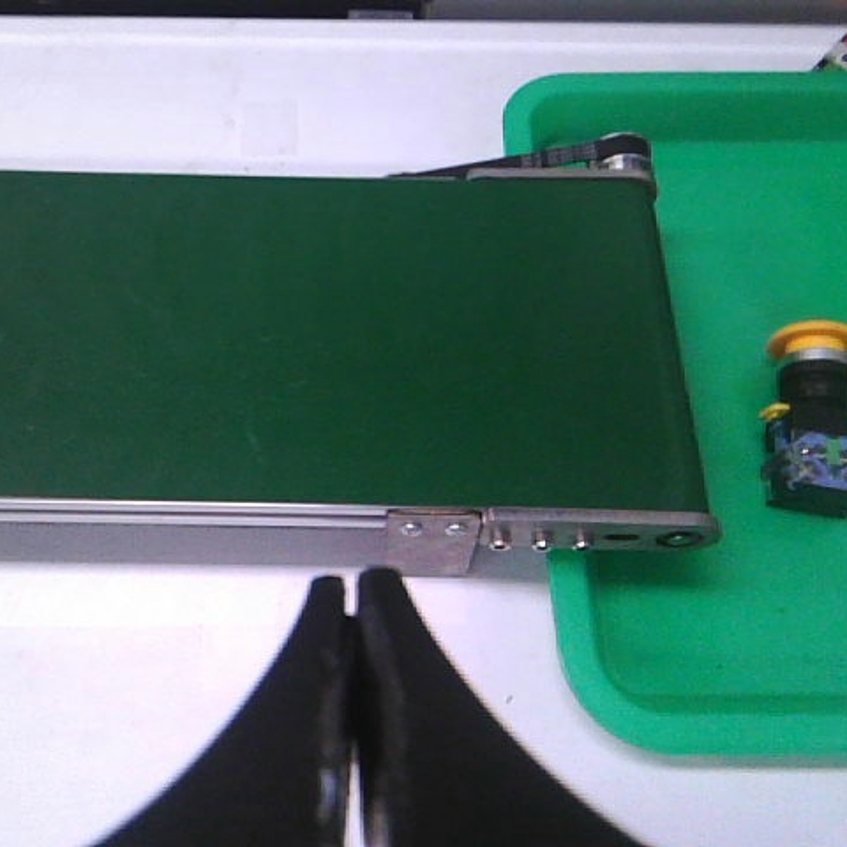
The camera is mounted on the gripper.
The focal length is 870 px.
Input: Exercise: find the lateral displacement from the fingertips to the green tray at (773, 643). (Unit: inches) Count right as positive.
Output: 6.3
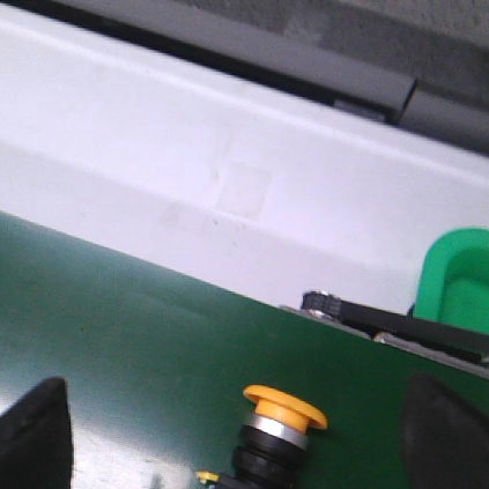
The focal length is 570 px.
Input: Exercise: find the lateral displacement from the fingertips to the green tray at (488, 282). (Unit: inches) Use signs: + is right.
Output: 6.2
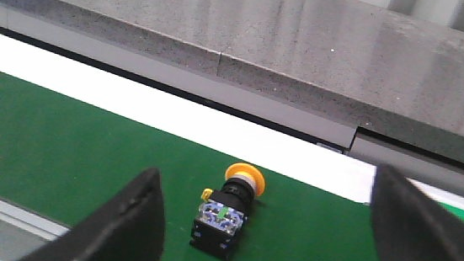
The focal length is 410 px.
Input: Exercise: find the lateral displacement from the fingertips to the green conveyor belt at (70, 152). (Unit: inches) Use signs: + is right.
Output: -7.4
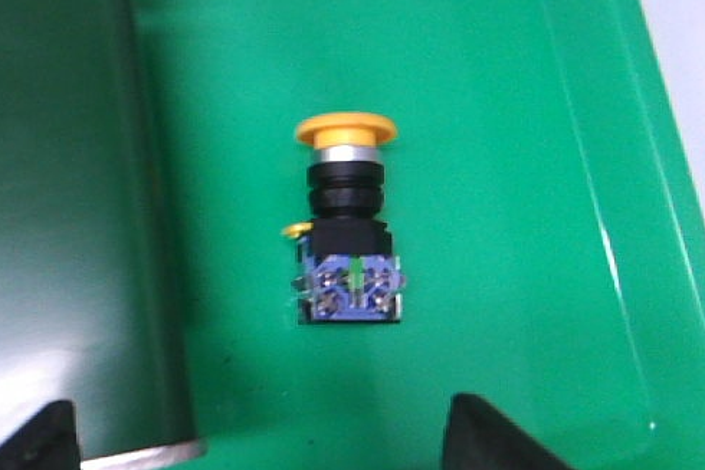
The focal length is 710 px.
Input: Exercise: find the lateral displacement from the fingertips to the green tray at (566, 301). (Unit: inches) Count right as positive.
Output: 4.9
